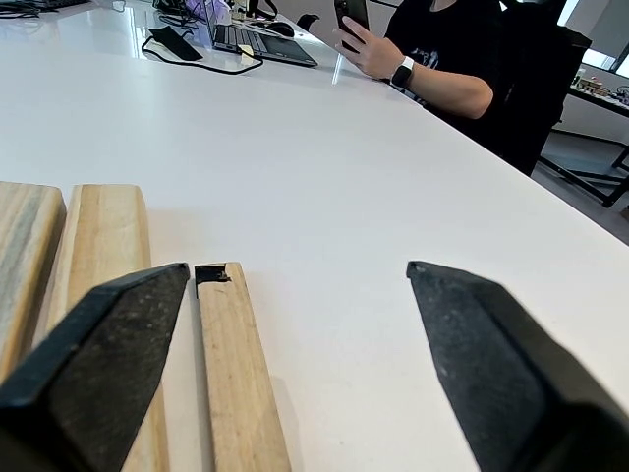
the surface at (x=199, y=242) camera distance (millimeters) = 192
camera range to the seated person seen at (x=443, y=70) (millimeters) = 802
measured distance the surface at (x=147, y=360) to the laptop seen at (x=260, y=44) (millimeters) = 891
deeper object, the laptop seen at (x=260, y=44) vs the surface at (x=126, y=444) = laptop seen at (x=260, y=44)
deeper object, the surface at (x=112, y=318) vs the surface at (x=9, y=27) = surface at (x=9, y=27)
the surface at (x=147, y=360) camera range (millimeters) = 76
